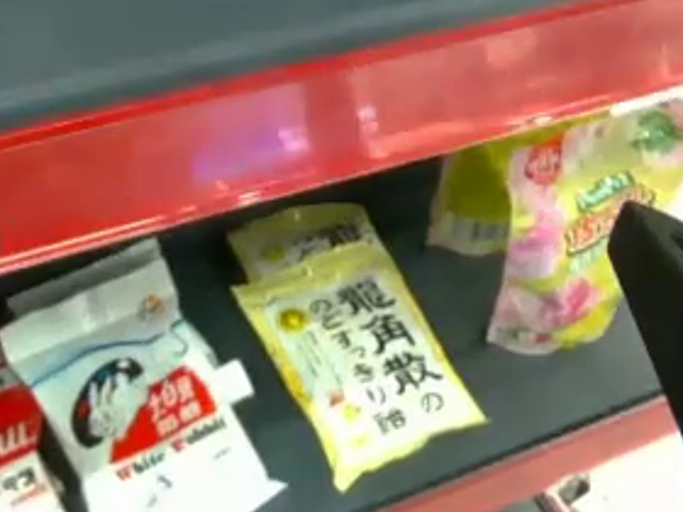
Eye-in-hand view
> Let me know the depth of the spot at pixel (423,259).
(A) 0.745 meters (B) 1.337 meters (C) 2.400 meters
A
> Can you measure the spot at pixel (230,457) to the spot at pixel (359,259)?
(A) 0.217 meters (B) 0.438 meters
A
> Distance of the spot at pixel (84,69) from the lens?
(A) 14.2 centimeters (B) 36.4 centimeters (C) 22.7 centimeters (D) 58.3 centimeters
C
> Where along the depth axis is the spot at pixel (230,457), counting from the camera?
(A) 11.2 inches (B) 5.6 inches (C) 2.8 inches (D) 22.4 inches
D
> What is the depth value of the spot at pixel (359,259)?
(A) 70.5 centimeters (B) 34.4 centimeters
A
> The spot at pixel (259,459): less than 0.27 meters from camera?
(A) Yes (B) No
B
